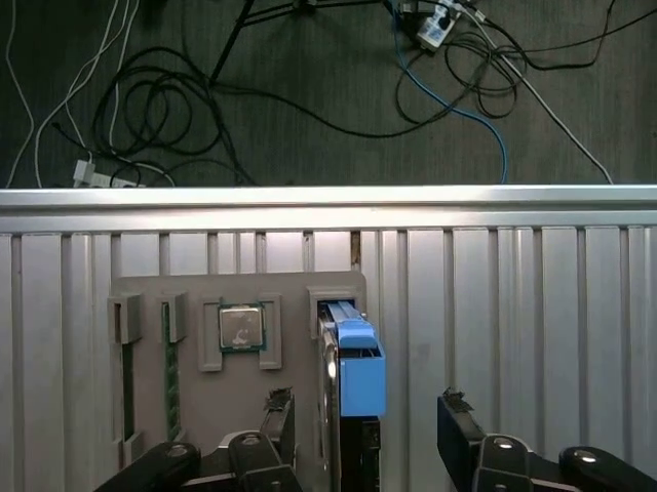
Of the two, point (386, 134) and the grey holder near (196, 292), which one is farther back?
point (386, 134)
Is point (501, 462) more than 17 cm from where the picture was taken? (Y/N)
N.
What's nearer the camera in this picture, point (523, 411) or point (221, 148)?
point (523, 411)
I'd like to know which is nearer the camera: point (609, 477) or point (148, 147).
point (609, 477)
Depth to point (18, 103), please. Give it in cm. Number only.
113.2
